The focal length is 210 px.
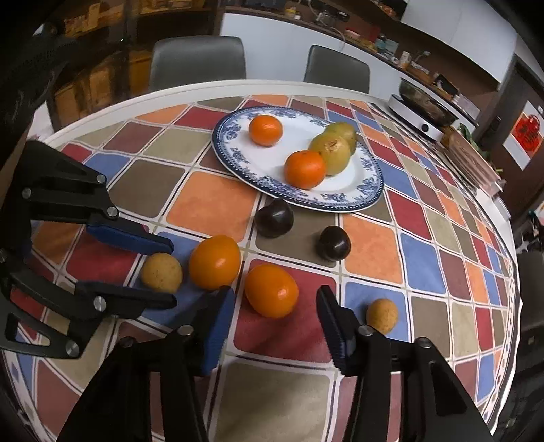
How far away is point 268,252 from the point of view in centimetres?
16.0

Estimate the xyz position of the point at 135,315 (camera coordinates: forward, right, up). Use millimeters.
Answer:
(87, -74, -43)

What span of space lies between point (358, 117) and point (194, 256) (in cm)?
47.4

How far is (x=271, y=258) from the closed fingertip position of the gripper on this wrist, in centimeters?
3.3

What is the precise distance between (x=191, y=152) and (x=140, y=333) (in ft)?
0.616

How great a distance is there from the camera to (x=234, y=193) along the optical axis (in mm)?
186

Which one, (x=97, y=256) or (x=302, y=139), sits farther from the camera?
(x=302, y=139)

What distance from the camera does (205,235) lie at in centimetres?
15.6

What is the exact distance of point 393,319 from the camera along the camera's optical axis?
0.125 meters

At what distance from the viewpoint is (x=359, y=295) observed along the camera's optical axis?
0.155 m

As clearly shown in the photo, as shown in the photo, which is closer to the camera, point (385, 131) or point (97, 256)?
point (97, 256)

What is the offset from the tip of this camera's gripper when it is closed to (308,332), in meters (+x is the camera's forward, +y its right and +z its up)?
(0.001, 0.021, -0.030)

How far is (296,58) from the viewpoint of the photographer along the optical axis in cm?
83.9

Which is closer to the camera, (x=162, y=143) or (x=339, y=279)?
(x=339, y=279)

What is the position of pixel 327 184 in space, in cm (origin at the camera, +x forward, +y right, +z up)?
(21.8, 5.7, 5.4)

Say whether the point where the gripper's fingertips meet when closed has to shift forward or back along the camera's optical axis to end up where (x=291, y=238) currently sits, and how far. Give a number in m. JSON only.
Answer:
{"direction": "forward", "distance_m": 0.042}

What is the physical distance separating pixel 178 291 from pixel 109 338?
0.064m

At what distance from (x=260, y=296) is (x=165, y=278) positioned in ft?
0.190

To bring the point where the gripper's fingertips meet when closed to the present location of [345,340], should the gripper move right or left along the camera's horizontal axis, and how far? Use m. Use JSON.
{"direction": "right", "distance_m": 0.026}

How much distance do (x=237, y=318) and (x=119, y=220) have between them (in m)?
0.097

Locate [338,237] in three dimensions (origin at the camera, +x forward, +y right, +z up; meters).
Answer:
(0.154, 0.048, -0.002)

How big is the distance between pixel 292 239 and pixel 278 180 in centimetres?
6.3

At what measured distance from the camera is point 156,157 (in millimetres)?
194

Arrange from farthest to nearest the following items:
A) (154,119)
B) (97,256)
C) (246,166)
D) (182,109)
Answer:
1. (182,109)
2. (154,119)
3. (246,166)
4. (97,256)

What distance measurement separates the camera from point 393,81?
50.94 inches

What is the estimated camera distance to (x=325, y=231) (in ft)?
0.535

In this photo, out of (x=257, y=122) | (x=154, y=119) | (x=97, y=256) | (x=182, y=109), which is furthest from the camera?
(x=182, y=109)
